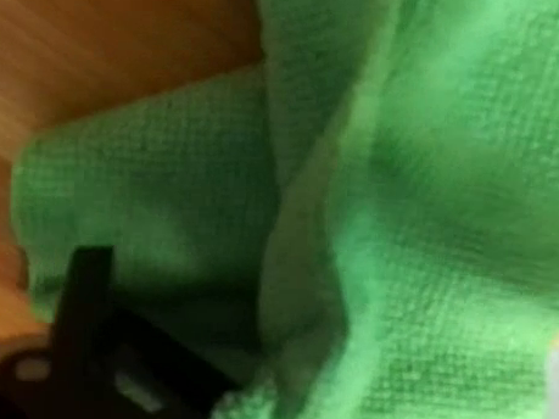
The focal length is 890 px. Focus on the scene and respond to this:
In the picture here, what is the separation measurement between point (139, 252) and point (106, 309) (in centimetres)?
4.0

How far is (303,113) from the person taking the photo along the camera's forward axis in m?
0.153

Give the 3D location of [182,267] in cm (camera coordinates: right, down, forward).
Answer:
(-1.9, 1.1, 17.2)

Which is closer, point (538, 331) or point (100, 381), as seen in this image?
point (100, 381)

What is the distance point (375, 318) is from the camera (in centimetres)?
16.4

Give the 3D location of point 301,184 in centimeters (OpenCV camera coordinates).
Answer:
(0.4, -0.4, 15.2)

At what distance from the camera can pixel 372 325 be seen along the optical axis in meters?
0.163

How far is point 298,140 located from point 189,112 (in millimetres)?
22

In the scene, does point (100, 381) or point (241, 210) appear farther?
point (241, 210)

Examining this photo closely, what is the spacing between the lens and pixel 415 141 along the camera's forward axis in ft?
0.523

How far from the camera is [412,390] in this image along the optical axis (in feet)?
0.559

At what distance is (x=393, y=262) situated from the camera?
0.539ft

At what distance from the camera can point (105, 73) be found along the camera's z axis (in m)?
0.171

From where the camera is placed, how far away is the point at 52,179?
167mm

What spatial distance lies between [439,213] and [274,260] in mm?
31

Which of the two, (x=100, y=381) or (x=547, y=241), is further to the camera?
(x=547, y=241)

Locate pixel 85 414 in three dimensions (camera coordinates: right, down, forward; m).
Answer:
(-0.022, 0.023, 0.101)

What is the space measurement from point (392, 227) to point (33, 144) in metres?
0.070

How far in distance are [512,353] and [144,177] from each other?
0.256 ft

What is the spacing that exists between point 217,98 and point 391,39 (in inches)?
1.43

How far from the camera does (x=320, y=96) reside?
151 millimetres
